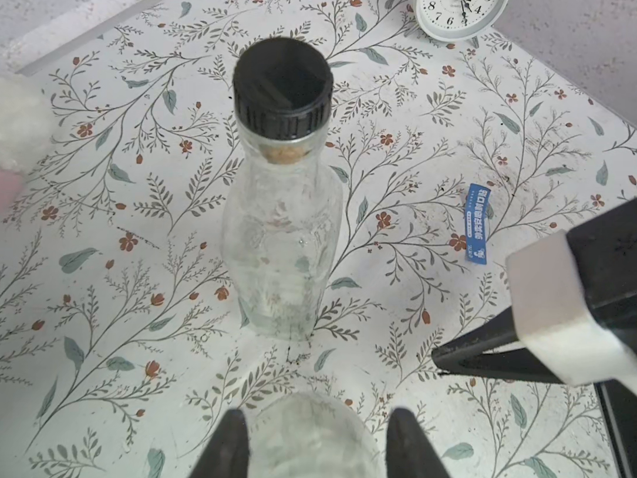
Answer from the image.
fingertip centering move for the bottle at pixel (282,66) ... Left by 1.2 centimeters; up by 7.0 centimeters
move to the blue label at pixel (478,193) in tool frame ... Right by 15.3 centimeters; down by 7.9 centimeters; forward by 29.1 centimeters
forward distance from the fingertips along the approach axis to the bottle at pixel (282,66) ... 5.5 centimeters
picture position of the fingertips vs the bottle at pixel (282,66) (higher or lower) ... Lower
